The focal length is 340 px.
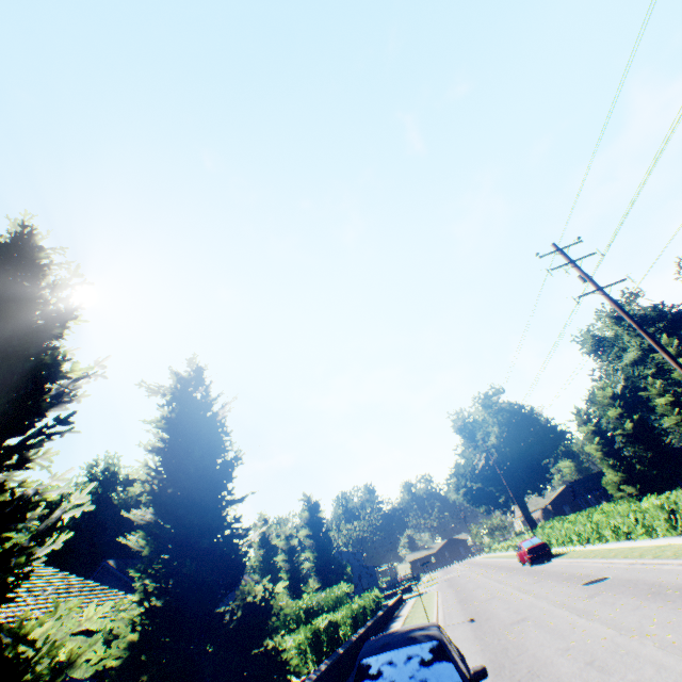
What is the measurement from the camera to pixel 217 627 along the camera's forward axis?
28.9 ft

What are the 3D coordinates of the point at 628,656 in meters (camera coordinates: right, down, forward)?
(5.43, 5.98, 6.45)

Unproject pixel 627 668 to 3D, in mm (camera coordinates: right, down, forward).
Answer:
(5074, 5811, 6047)

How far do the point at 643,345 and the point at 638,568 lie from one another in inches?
1947

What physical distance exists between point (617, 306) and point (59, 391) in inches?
690

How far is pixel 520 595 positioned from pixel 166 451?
56.8 feet

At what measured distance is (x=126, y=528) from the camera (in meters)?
48.6

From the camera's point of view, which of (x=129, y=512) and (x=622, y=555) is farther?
(x=129, y=512)

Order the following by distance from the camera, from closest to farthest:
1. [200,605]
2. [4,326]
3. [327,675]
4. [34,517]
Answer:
[34,517]
[4,326]
[200,605]
[327,675]

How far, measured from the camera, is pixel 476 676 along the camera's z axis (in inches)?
177

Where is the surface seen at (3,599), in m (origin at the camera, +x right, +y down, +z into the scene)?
(-4.25, 3.26, 4.30)

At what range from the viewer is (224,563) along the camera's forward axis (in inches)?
347

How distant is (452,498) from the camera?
60.9 metres

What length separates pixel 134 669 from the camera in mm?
7660

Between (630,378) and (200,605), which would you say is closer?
(200,605)

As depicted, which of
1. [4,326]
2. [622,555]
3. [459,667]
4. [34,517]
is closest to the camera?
[459,667]

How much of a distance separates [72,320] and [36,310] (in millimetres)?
754

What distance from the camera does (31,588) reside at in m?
8.75

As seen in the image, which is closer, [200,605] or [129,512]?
[200,605]

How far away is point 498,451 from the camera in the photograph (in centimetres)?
5472

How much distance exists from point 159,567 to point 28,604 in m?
2.90

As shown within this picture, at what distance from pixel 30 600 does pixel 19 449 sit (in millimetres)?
6607

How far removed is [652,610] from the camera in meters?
8.35
